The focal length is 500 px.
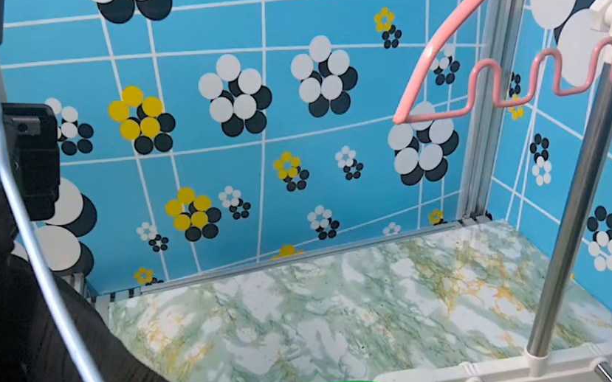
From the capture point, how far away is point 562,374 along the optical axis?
57.0 centimetres

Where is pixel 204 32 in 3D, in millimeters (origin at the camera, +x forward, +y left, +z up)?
(734, 143, 202)

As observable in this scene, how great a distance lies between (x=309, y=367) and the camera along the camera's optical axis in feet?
2.06

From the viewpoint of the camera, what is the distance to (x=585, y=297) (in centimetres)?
73.0

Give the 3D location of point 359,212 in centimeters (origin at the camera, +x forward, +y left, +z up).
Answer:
(92.8, -10.2, -4.4)

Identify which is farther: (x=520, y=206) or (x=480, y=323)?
(x=520, y=206)

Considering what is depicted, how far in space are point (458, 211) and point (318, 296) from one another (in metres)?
0.38

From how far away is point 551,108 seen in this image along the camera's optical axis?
773 millimetres

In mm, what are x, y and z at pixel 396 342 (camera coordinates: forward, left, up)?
(663, -126, -197)

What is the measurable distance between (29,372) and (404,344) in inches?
20.67

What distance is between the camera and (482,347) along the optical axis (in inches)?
25.68

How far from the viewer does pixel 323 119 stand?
83.5cm

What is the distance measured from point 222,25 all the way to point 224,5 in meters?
0.02

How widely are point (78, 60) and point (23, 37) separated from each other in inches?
2.69

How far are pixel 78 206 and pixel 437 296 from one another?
0.57 metres

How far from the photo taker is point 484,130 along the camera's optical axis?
0.90 metres

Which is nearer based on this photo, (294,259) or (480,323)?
(480,323)

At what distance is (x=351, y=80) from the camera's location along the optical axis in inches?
32.50

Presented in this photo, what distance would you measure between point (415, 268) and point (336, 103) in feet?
0.93

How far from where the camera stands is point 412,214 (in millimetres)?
965
